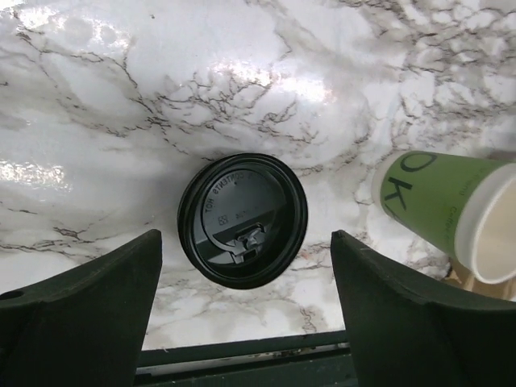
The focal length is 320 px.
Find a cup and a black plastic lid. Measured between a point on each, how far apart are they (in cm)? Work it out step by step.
Cup: at (455, 201), depth ≈ 21.2 cm
Black plastic lid: at (243, 215), depth ≈ 22.5 cm
Difference across the image ≈ 14.5 cm
Depth difference = 22.5 - 21.2 = 1.3 cm
Distance = √(difference across the image² + depth difference²) = √(14.5² + 1.3²) = 14.6 cm
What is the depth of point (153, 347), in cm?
25.7
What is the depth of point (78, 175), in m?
0.194
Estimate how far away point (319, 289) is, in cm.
31.3
